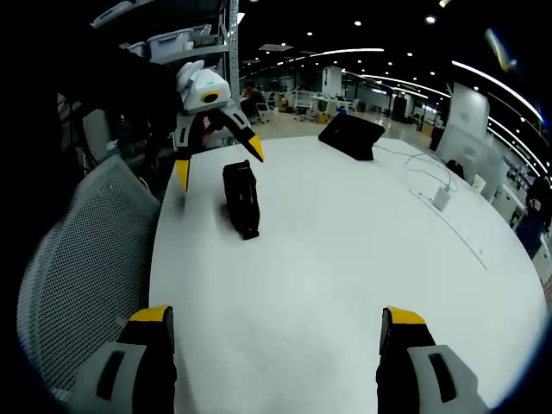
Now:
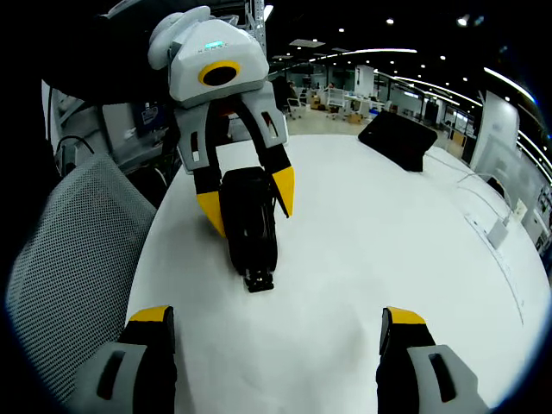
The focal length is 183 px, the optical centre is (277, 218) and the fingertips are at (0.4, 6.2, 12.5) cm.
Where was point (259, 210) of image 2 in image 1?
[250, 185]
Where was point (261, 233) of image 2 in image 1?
[250, 199]
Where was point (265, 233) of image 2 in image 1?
[251, 200]
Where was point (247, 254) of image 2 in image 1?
[241, 213]
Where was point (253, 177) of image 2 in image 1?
[242, 166]
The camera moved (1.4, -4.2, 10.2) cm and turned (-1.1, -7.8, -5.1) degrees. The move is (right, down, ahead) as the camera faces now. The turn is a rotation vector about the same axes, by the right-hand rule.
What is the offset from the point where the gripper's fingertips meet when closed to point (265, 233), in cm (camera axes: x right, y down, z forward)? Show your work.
Match in image 1: (251, 200)
Lens distortion: small
Without the rotation = (251, 200) rotated by (1.1, 7.8, 5.1) degrees = (278, 196)
Disparity in y = 196 - 233 = -37 px
Pixels from centre = 196 - 218 = -22 px
Depth = (focal length * move down - pixels from centre * move ahead) / disparity = (183 * (-4.2) - (-22) * 10.2) / (-37) = (-768.6 - (-224.4)) / (-37) = -544.2 / (-37) = 14.7 cm
Right of the camera = (x - centre x) * depth / focal length = (265 - 277) * 14.7 / 183 = -1.0 cm
Down from the camera = (y - centre y) * depth / focal length = (233 - 218) * 14.7 / 183 = 1.2 cm
From the fingertips = (right, down, depth) - fingertips = (-1.0, 1.2, 14.7) - (0.4, 6.2, 12.5) = (-1.4, -5.0, 2.2) cm
If I closed now, would that point be between the fingertips? no
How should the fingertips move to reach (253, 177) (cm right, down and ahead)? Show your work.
Match in image 1: (242, 166)
Lens distortion: small
Without the rotation = (242, 166) rotated by (1.1, 7.8, 5.1) degrees = (272, 161)
Disparity in x = 272 - 253 = 19 px
Pixels from centre = 272 - 277 = -5 px
Depth = (focal length * move right - pixels from centre * move ahead) / disparity = (183 * 1.4 - (-5) * 10.2) / 19 = (256.2 - (-51)) / 19 = 307.2 / 19 = 16.2 cm
Right of the camera ≈ -2.2 cm
Down from the camera ≈ -3.8 cm
From the fingertips = (right, down, depth) - fingertips = (-2.2, -3.8, 16.2) - (0.4, 6.2, 12.5) = (-2.6, -10.0, 3.7) cm
If I closed now, would that point be between the fingertips? no
